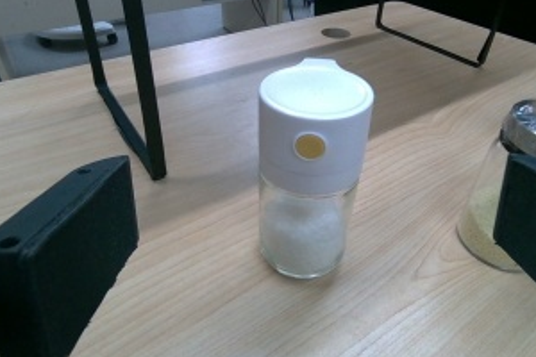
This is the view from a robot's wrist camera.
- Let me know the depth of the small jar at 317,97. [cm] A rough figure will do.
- Around 23 centimetres.
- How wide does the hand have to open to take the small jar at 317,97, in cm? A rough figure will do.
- Around 6 centimetres.
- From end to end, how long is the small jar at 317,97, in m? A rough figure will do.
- Around 0.16 metres.
